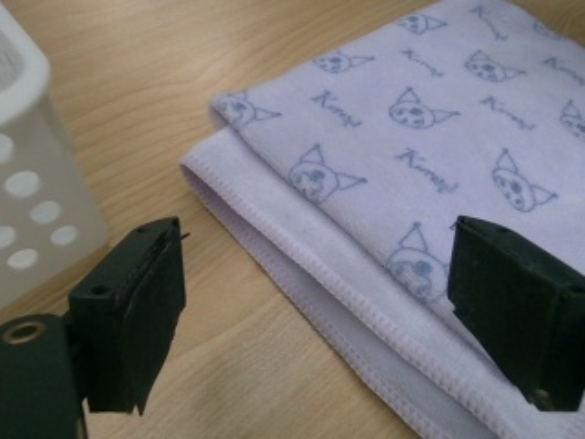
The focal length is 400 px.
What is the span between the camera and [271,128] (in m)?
0.174

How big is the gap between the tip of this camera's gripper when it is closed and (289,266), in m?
0.044

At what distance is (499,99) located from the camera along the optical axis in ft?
0.631

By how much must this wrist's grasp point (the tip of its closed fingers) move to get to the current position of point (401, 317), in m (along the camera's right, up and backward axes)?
(0.032, -0.026, -0.023)

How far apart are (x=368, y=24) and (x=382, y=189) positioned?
0.165m

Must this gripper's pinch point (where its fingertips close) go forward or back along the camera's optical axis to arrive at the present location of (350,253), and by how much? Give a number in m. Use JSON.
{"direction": "forward", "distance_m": 0.034}

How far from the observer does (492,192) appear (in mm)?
161

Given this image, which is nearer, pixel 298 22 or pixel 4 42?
pixel 4 42

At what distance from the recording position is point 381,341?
13.9 centimetres

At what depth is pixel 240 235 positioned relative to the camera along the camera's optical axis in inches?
6.56

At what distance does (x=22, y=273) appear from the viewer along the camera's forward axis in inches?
5.43

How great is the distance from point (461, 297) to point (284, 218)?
0.076 metres

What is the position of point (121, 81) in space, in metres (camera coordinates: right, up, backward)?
(-0.098, 0.079, -0.223)

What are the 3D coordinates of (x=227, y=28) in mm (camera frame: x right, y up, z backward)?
(-43, 125, -258)

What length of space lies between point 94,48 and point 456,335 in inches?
9.90

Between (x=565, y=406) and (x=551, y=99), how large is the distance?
0.172 meters

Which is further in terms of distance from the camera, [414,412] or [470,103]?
[470,103]

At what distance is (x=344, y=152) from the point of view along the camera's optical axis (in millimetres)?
167

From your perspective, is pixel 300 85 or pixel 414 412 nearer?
pixel 414 412

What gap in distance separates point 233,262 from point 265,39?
0.161 m

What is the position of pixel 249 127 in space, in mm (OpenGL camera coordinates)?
(-19, 40, -174)

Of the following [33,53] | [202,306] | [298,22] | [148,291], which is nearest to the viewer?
[148,291]

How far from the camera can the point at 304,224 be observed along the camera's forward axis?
15.4 centimetres

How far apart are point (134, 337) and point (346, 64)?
0.567 ft

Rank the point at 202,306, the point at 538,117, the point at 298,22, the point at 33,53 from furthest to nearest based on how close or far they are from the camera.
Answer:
the point at 298,22 → the point at 538,117 → the point at 202,306 → the point at 33,53

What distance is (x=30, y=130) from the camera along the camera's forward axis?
10.1 cm

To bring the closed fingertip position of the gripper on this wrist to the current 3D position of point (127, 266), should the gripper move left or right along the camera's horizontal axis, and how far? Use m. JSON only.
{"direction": "left", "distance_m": 0.036}
